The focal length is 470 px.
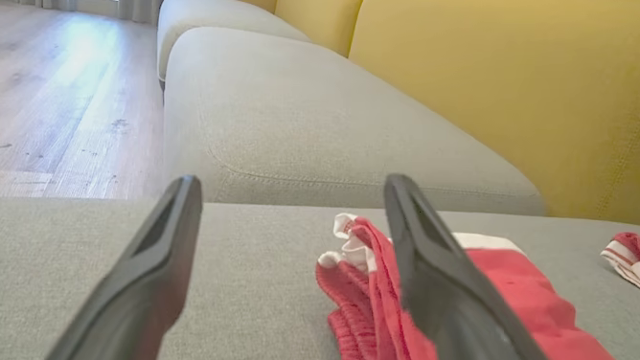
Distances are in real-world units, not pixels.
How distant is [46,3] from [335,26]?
7.967 feet

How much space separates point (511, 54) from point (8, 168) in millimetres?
1158

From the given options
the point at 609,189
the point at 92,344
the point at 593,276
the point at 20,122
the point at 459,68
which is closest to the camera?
the point at 92,344

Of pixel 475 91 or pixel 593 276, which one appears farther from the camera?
pixel 475 91

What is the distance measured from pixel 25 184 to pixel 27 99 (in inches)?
24.52

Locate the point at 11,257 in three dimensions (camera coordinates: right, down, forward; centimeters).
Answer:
(-19.3, 4.9, 28.2)

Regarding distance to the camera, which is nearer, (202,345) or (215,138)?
(202,345)

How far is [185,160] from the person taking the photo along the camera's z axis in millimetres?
673

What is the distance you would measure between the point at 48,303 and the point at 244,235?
0.149 metres

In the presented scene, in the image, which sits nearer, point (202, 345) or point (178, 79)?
point (202, 345)

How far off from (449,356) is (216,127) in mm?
641

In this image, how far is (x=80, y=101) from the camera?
1.582m

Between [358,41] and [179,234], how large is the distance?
1611 mm

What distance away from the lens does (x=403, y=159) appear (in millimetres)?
693

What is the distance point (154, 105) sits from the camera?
67.76 inches

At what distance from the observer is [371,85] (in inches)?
43.14

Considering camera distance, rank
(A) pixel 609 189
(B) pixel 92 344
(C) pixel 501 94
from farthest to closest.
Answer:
(C) pixel 501 94
(A) pixel 609 189
(B) pixel 92 344

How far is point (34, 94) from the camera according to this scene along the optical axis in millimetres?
1553

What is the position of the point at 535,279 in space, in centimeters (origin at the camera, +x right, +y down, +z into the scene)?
(12.6, 5.8, 28.6)

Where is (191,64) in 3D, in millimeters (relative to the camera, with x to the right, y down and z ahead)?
(-297, -266, 1052)

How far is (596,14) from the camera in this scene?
2.543 feet

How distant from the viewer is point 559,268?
1.399 feet

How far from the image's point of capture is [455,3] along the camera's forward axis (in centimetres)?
112.3
